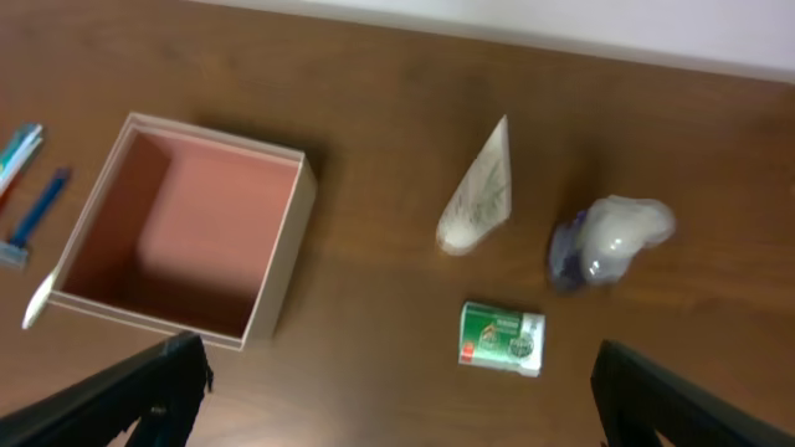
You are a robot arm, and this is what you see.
| the green soap box - width (cm) | 6.0 |
| est. length of the green soap box (cm) | 8.7 |
